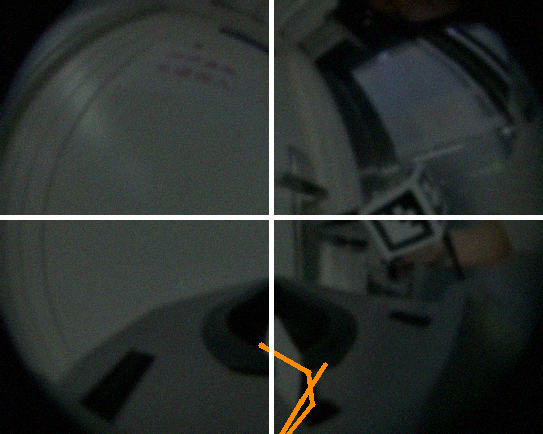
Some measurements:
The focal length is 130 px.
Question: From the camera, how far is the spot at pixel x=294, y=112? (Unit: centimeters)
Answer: 35.1 centimetres

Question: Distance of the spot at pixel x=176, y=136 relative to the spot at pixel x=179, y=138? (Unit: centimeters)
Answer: 0.8 centimetres

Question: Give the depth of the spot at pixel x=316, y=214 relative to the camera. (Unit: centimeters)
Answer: 29.9 centimetres

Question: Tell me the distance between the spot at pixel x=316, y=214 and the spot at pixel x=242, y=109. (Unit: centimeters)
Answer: 30.2 centimetres

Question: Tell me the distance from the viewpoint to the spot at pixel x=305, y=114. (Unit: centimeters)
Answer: 37.9 centimetres

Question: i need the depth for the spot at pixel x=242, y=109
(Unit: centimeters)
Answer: 24.0 centimetres

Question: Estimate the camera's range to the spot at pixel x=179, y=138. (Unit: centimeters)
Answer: 16.3 centimetres

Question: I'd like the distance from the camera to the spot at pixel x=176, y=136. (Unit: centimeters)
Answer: 16.0 centimetres

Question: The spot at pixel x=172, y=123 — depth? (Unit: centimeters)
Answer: 15.8 centimetres

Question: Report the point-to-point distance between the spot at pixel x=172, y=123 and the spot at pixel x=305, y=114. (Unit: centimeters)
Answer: 41.1 centimetres

